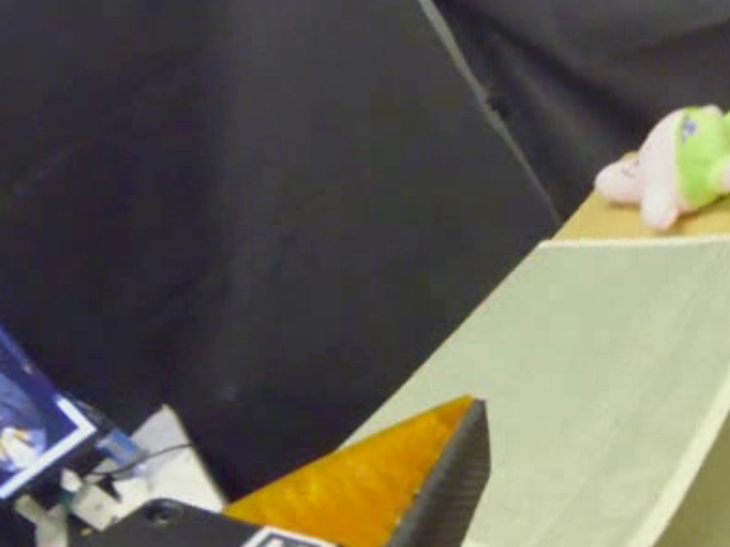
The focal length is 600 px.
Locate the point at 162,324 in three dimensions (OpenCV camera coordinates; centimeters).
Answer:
(-38.7, 12.2, 106.6)

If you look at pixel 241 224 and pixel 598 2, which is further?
pixel 241 224

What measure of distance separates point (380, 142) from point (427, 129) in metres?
0.099

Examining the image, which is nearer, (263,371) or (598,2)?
(598,2)

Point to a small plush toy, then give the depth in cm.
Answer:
[688, 166], 62.5 cm

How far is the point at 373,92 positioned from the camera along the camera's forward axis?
1.077 meters

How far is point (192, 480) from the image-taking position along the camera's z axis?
838 millimetres

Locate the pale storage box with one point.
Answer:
(609, 412)

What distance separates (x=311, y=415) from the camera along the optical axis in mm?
1158

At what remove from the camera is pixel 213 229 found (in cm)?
106.2

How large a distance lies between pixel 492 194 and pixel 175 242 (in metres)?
0.637

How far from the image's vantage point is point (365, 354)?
1.173 m

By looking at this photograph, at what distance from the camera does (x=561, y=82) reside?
98.7cm

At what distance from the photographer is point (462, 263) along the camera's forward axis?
1194 mm

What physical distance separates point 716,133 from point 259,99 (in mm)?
762

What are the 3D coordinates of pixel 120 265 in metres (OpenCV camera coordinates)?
(-0.457, 0.009, 1.022)

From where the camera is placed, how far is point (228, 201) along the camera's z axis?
106.0cm

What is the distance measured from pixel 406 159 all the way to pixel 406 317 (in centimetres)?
34.8
